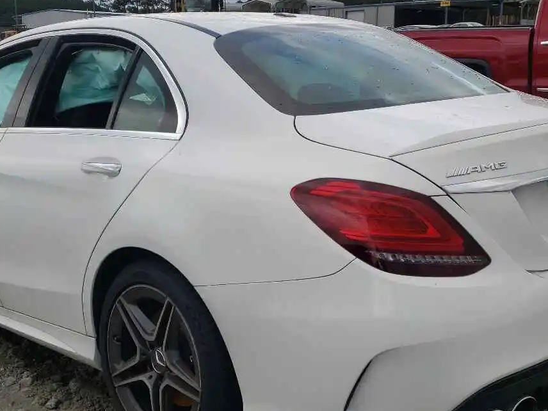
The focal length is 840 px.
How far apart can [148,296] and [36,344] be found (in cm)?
164

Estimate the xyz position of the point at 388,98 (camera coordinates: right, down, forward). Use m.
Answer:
(0.40, -0.37, 2.92)

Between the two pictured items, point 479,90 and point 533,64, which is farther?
point 533,64

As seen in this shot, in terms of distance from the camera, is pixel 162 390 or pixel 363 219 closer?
pixel 363 219

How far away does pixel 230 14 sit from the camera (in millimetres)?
3648

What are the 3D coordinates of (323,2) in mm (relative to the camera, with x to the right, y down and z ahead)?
(2193, -8959, 37176)

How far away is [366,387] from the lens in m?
2.32

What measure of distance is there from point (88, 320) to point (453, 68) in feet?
6.03

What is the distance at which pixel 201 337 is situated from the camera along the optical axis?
260 cm

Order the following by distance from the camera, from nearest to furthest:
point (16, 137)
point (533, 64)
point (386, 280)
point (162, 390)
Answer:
point (386, 280) < point (162, 390) < point (16, 137) < point (533, 64)

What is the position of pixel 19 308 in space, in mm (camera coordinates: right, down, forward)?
(-1057, 426, 3503)

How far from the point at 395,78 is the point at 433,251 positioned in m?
1.05

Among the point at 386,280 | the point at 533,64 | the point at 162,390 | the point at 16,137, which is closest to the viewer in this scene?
the point at 386,280

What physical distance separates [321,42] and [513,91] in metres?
0.80

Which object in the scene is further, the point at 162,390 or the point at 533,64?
the point at 533,64

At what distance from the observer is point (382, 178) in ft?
7.61

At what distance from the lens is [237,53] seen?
118 inches

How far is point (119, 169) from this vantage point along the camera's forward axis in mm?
2925

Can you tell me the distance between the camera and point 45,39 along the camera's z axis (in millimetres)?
3635

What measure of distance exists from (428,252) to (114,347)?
1.28 m

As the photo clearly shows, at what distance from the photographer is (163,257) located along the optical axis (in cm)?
267

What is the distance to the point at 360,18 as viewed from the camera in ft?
89.2

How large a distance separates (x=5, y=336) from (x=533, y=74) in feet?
21.9
